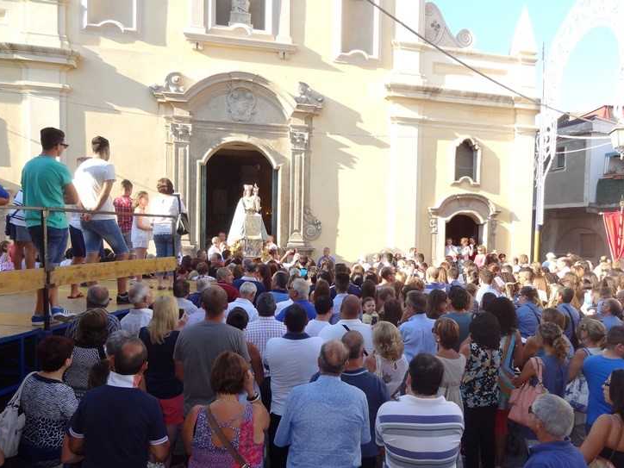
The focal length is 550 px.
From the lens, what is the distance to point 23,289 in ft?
16.9

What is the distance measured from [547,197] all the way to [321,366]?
28596mm

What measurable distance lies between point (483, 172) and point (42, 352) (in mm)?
18161

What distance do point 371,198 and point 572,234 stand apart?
604 inches

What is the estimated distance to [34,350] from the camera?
18.1 ft

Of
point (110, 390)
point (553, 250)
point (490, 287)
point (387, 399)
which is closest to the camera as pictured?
point (110, 390)

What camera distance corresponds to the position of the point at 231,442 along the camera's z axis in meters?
3.19

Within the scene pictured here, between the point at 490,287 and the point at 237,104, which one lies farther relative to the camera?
the point at 237,104

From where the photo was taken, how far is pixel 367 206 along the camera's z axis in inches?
735

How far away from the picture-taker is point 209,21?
55.7 feet

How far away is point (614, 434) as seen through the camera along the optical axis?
3.35 meters

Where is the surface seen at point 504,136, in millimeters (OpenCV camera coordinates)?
(7006, -3541, 20038)

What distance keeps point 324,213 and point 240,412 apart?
49.9ft

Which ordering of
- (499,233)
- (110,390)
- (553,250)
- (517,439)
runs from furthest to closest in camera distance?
(553,250)
(499,233)
(517,439)
(110,390)

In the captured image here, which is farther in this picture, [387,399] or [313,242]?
[313,242]

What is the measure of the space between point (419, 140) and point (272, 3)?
6.53m

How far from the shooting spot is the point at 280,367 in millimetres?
4482

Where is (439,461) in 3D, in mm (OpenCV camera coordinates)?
(761, 1351, 3280)

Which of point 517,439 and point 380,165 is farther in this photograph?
point 380,165

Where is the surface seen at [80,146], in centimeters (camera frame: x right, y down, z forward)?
(-661, -249, 1596)

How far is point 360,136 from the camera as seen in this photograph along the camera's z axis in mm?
18397

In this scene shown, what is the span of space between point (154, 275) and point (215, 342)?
7089 millimetres

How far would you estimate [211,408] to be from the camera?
322 centimetres
